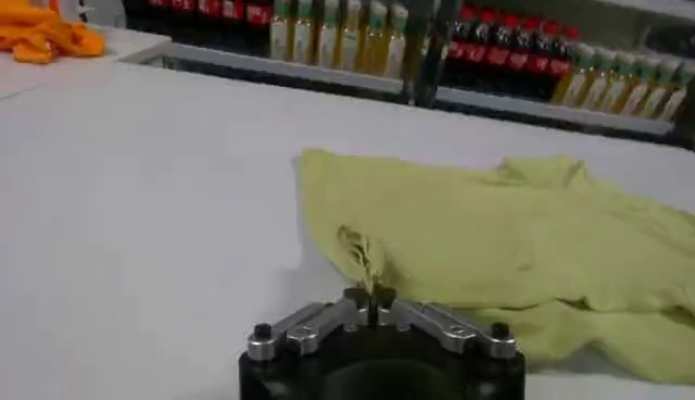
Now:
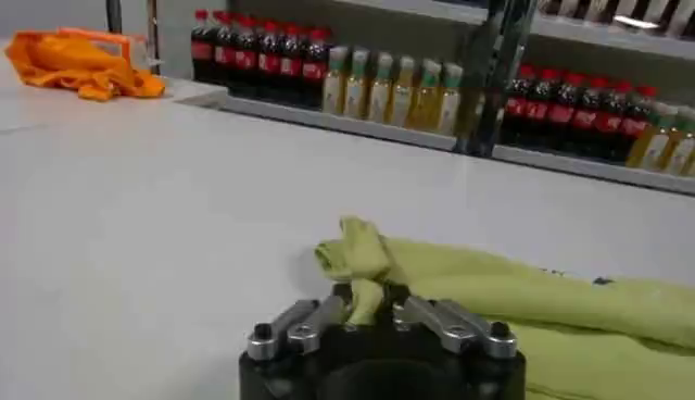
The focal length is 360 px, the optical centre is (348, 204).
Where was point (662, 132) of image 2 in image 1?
[582, 71]
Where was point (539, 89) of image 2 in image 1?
[478, 32]
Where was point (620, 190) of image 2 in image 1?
[537, 133]
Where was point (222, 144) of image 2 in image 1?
[185, 110]
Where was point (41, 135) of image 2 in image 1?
[3, 112]
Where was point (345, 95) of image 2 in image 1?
[293, 40]
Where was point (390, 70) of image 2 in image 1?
[337, 13]
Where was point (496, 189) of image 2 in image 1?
[435, 140]
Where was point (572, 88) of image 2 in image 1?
[508, 30]
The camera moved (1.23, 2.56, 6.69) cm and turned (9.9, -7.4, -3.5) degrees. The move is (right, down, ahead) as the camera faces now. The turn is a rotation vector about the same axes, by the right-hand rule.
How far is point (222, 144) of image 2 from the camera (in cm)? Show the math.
Match in image 1: (185, 110)
Lens distortion: small
Without the rotation = (185, 110) rotated by (-9.9, 7.4, 3.5) degrees = (246, 169)
Disparity in y = 169 − 144 = 25 px
Pixels from centre = 169 − 204 = -35 px
Depth = (focal length × move down − pixels from centre × move ahead) / disparity = (360 × 2.56 − (-35) × 6.69) / 25 = (921.6 − (-234.15)) / 25 = 1155.75 / 25 = 46.2 cm
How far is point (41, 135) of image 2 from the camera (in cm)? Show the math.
Match in image 1: (3, 112)
Lens distortion: small
Without the rotation = (3, 112) rotated by (-9.9, 7.4, 3.5) degrees = (95, 165)
Disparity in x = 95 − 41 = 54 px
Pixels from centre = 95 − 348 = -253 px
Depth = (focal length × move right − pixels from centre × move ahead) / disparity = (360 × 1.23 − (-253) × 6.69) / 54 = (442.8 − (-1692.57)) / 54 = 2135.37 / 54 = 39.5 cm
